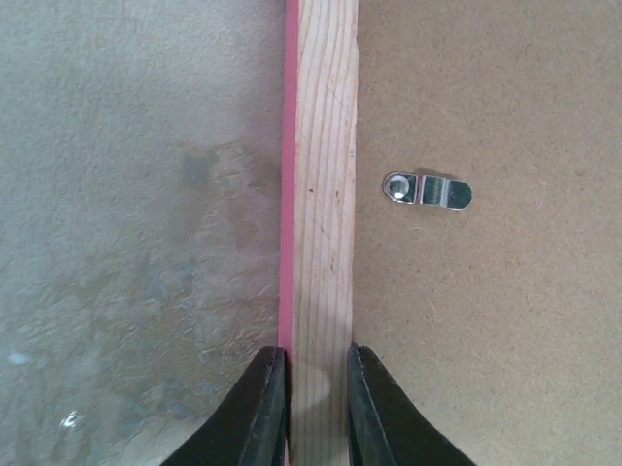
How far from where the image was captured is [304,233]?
0.086m

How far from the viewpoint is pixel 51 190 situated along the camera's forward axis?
93mm

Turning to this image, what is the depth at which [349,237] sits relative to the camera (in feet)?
0.295

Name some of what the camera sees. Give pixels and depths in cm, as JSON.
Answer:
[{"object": "wooden rail", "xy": [327, 193], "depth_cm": 8.8}]

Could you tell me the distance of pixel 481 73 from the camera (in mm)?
119

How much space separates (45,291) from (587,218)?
165mm

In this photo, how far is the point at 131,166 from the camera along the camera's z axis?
9.7 cm

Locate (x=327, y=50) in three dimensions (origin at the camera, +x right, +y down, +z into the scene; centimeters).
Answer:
(0.3, -4.3, 8.9)

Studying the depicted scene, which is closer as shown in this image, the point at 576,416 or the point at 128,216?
the point at 128,216

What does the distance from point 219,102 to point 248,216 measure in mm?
32

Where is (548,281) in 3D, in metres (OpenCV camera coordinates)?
(0.079, 0.016, 0.126)

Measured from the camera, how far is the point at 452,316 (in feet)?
0.390

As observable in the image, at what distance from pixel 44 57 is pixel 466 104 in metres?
0.117

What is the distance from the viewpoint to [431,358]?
0.387 ft

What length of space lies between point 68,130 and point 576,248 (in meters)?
0.158

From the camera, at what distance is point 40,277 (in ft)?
0.304

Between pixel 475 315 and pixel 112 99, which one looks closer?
pixel 112 99
